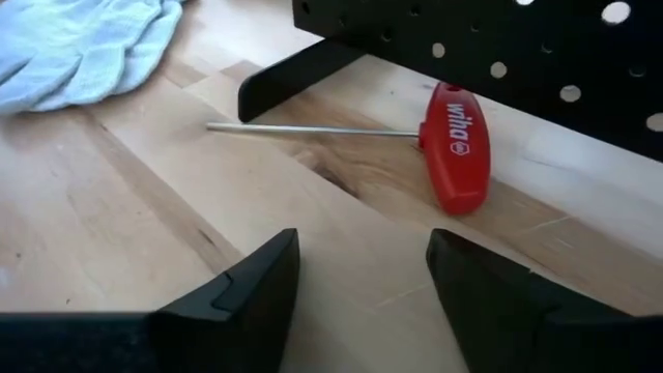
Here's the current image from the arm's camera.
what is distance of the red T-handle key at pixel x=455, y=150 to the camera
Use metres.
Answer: 0.111
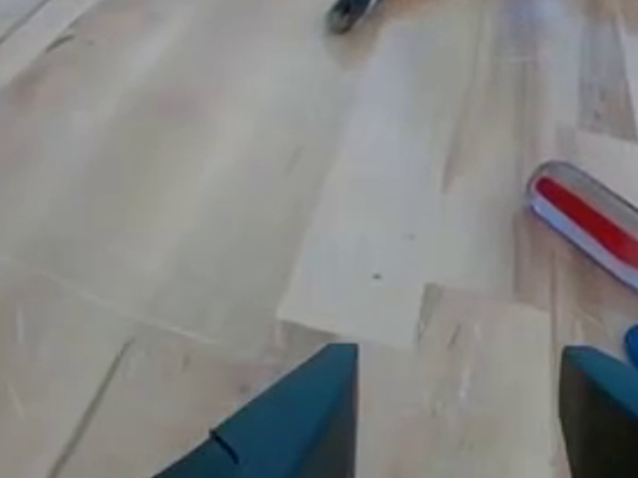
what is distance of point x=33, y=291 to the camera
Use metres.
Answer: 0.241
